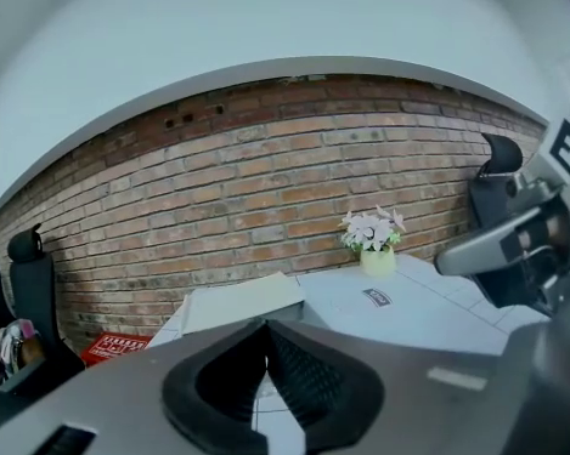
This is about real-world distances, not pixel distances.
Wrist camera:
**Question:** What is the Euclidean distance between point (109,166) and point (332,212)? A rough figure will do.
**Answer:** 90 cm

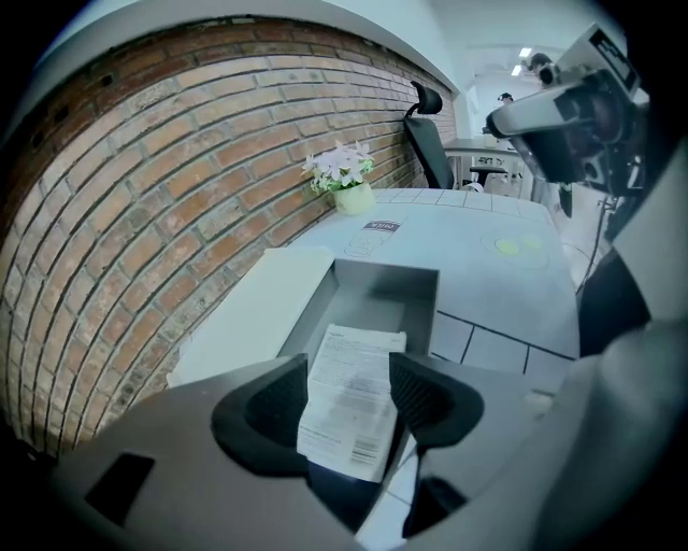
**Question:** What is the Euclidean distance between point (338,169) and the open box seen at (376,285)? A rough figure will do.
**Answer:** 30 cm

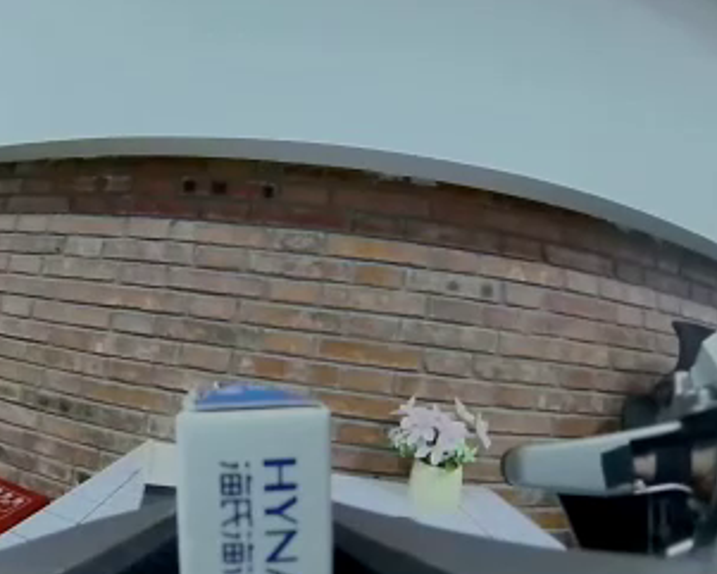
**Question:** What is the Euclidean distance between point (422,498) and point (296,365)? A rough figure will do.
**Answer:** 38 cm

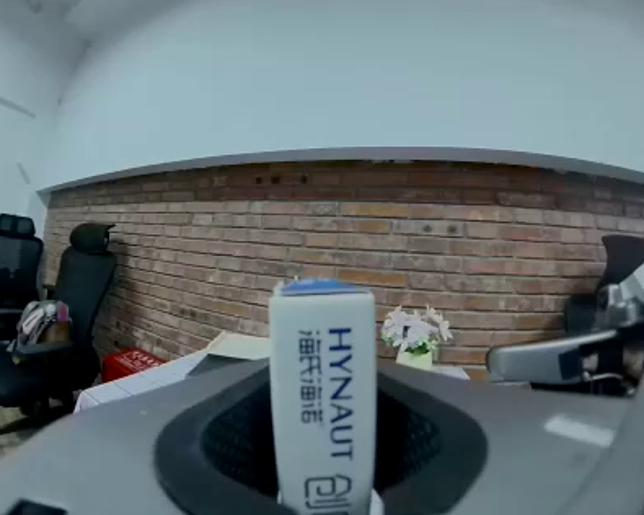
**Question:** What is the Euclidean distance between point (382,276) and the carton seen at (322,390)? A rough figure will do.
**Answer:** 77 cm

